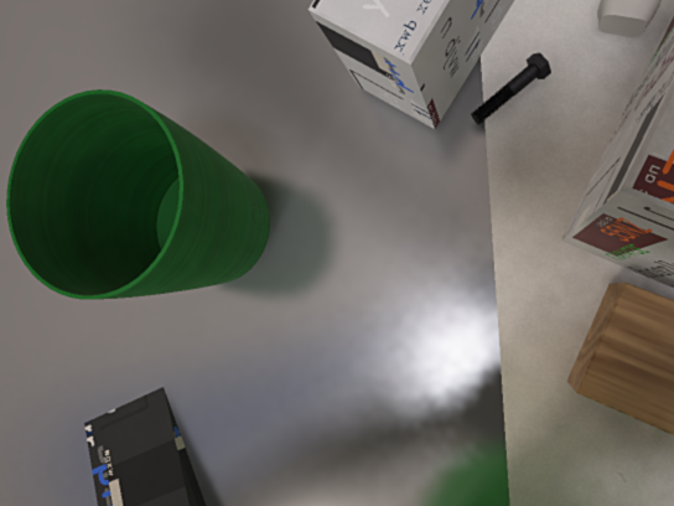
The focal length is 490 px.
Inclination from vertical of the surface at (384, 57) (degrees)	0
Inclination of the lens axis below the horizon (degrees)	71
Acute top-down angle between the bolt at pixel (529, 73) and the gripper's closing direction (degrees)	35
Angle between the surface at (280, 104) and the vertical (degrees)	90
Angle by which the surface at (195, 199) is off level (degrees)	88
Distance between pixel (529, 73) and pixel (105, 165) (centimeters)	14.2
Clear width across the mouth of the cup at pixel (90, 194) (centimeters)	5.5
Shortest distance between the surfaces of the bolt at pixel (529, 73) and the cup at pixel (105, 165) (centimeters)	7.9
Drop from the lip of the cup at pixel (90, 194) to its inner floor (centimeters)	5.5
